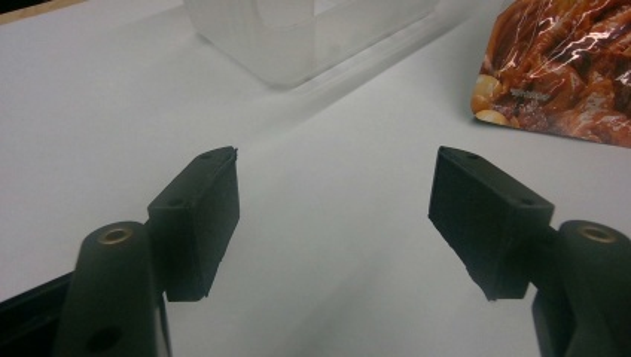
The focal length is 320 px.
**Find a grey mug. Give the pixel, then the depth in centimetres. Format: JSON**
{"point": null, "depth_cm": null}

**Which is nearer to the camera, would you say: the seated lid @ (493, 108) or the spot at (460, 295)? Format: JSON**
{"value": null}

**How far back from the lens is the pouch, in centimetres? Format: JSON**
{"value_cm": 23}

**What's the range from the camera to the spot at (237, 289), in centimetres? Format: JSON**
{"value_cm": 15}

**Guess how far the tray @ (298, 37) is from the lens. Answer in centimetres. Format: JSON**
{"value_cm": 21}

